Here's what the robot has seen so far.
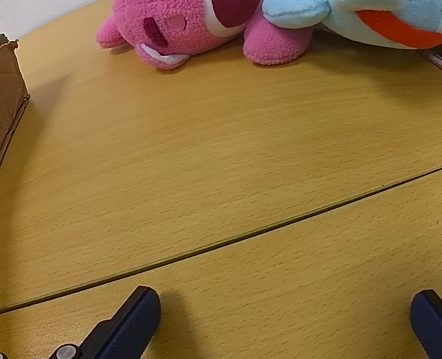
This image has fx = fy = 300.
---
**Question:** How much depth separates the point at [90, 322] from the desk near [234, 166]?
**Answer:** Just about 4.4 cm.

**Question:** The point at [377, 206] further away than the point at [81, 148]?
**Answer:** nope

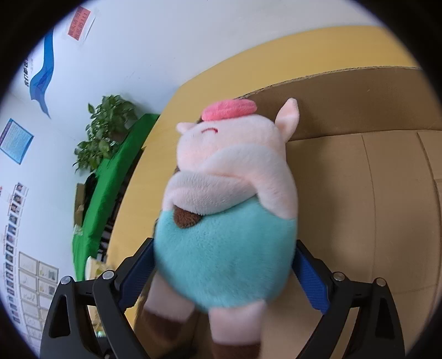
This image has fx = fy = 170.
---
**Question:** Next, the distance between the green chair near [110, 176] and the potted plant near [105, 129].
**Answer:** approx 28.3 cm

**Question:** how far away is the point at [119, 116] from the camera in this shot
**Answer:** 77.6 cm from the camera.

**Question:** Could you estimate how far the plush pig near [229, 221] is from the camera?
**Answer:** 8.2 cm, roughly.

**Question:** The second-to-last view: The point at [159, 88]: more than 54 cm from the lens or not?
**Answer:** nope

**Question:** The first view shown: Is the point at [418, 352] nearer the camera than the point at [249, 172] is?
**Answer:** yep

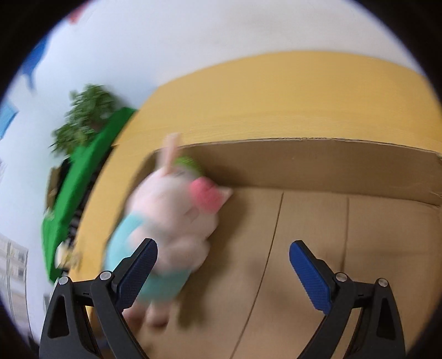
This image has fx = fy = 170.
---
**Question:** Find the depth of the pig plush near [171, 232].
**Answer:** The depth is 14.4 cm.

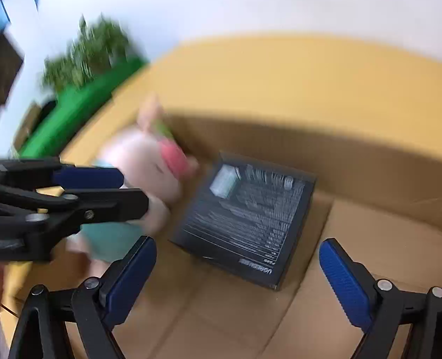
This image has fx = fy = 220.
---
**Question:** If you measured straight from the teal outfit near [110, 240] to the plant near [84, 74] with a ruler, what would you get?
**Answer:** Straight line: 111.4 cm.

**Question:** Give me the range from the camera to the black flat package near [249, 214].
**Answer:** Depth: 15.0 cm.

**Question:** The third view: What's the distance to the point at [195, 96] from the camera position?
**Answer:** Looks like 43.9 cm.

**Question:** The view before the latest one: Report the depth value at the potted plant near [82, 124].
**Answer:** Estimated at 68.7 cm.

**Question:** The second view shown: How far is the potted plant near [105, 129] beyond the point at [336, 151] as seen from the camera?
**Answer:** The potted plant near [105, 129] sits 62.0 cm further back.

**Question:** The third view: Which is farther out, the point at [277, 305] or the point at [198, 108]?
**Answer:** The point at [198, 108] is the farther one.

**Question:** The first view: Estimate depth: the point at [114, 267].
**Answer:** The camera is 13.2 cm from the point at [114, 267].

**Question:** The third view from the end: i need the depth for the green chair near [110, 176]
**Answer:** It's about 81.3 cm away.

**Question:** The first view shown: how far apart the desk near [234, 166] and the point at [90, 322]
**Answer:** Around 10.8 cm, point to point.

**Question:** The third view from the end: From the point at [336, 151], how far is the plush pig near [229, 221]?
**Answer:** I get 14.8 cm.

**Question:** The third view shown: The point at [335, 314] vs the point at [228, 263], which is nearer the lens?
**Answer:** The closer one is the point at [335, 314].

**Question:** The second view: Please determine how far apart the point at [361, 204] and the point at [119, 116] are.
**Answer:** Roughly 106.3 cm.

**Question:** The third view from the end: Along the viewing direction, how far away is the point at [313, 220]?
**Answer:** Close to 14.0 cm.

